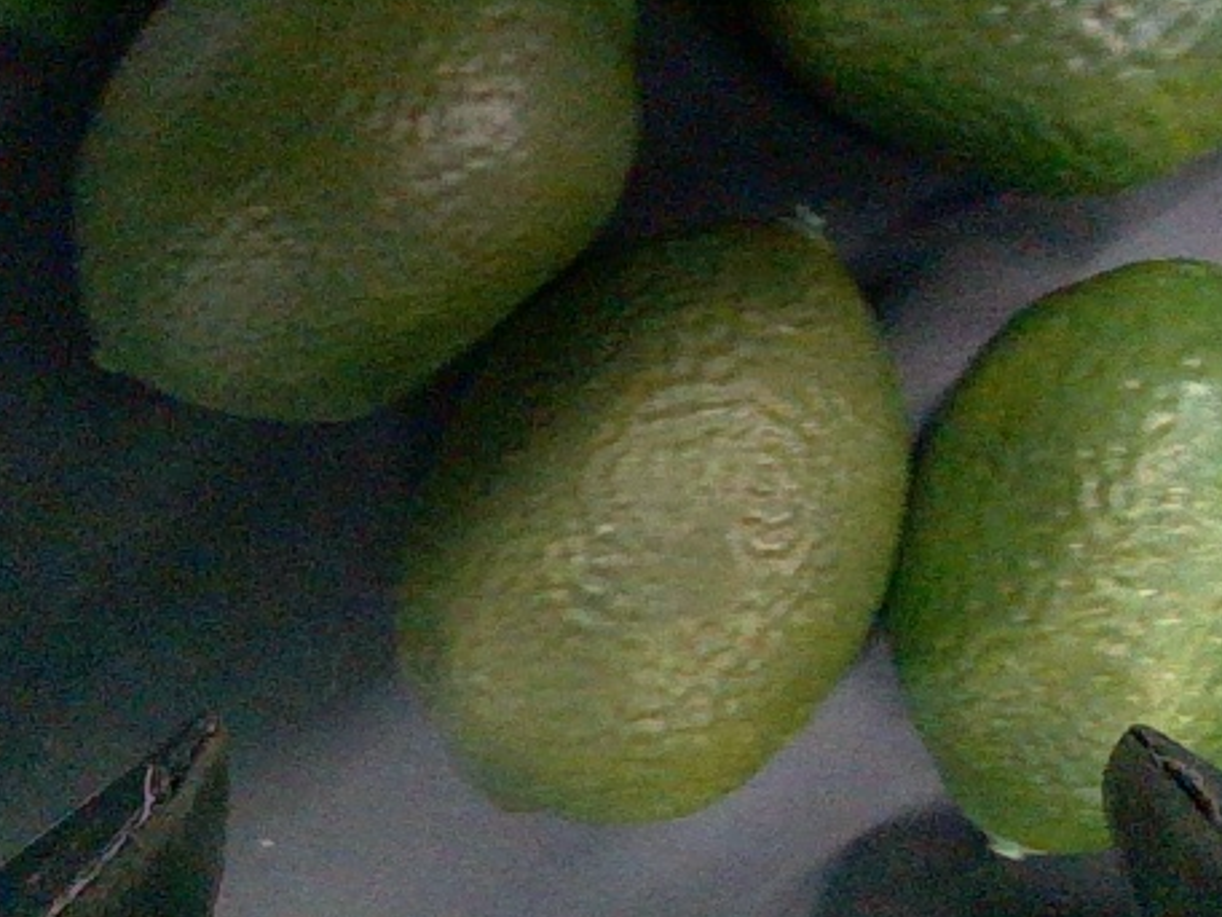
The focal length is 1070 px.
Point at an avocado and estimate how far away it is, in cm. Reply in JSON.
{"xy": [657, 521], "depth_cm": 13.3}
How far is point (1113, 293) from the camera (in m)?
0.14
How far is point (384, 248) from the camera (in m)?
0.13
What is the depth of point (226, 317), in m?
0.13
